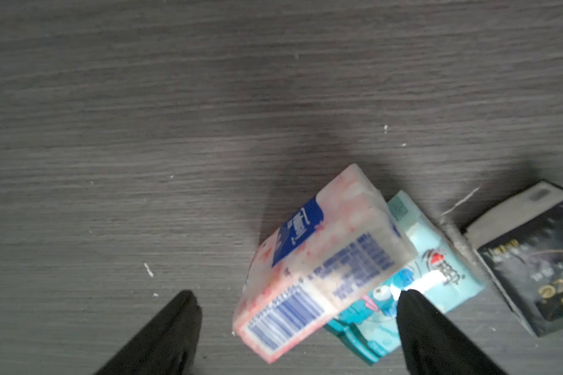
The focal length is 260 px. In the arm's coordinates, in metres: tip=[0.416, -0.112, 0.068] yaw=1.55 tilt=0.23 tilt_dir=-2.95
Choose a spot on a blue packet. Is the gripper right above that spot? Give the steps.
Blue packet: pixel (365, 326)
Going straight down, the gripper lands at: (293, 300)
Error right in the picture ~ 0.035 m
Error up in the picture ~ -0.032 m
Picture right, in the arm's axes = (cos(yaw), sin(yaw)) = (cos(1.55), sin(1.55)) = (0.021, 1.000)
Picture up, in the arm's axes = (-sin(yaw), cos(yaw)) = (-1.000, 0.021)
Move = error right * picture right + error up * picture up = 0.035 * (0.021, 1.000) + (-0.032) * (-1.000, 0.021) = (0.033, 0.034) m
Goal = tip + move = (0.416, -0.112) + (0.033, 0.034) = (0.449, -0.078) m
Length of the move = sqrt(0.033**2 + 0.034**2) = 0.047 m
Lined up (within 0.02 m)? 0.047 >= 0.02, so no
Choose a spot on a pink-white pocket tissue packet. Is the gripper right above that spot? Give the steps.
Pink-white pocket tissue packet: pixel (339, 248)
Going straight down, the gripper lands at: (293, 300)
Error right in the picture ~ 0.017 m
Error up in the picture ~ 0.022 m
Picture right, in the arm's axes = (cos(yaw), sin(yaw)) = (cos(1.55), sin(1.55)) = (0.021, 1.000)
Picture up, in the arm's axes = (-sin(yaw), cos(yaw)) = (-1.000, 0.021)
Move = error right * picture right + error up * picture up = 0.017 * (0.021, 1.000) + 0.022 * (-1.000, 0.021) = (-0.022, 0.017) m
Goal = tip + move = (0.416, -0.112) + (-0.022, 0.017) = (0.394, -0.095) m
Length of the move = sqrt((-0.022)**2 + 0.017**2) = 0.028 m
Lined up (within 0.02 m)? 0.028 >= 0.02, so no
